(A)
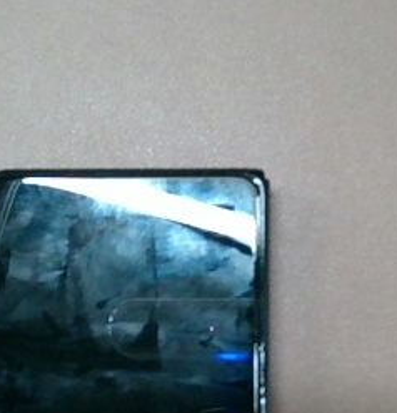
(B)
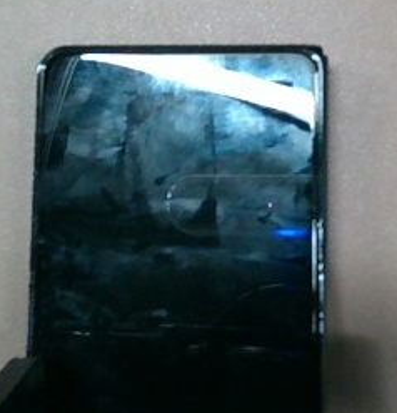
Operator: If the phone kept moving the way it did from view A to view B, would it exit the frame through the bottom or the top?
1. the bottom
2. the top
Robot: 2
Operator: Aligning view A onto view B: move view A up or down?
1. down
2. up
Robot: 2
